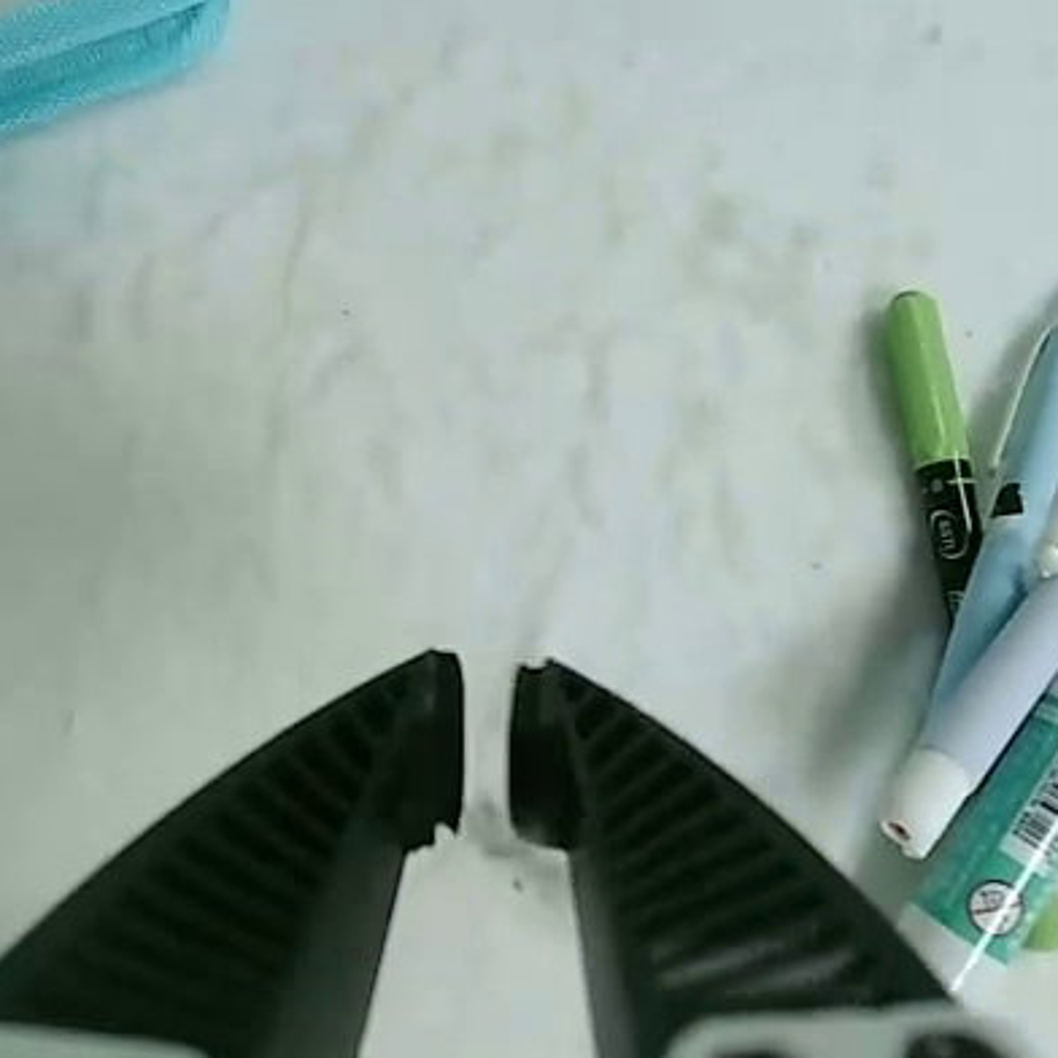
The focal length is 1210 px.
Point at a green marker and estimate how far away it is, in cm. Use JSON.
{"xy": [921, 422], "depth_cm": 25.9}
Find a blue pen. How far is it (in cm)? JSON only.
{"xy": [1029, 476], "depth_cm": 25.3}
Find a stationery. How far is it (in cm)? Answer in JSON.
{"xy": [1010, 600], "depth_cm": 23.6}
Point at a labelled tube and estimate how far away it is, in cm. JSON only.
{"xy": [1024, 824], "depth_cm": 21.6}
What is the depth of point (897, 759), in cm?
25.0
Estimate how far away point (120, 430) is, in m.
0.25
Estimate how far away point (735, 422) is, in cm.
26.3
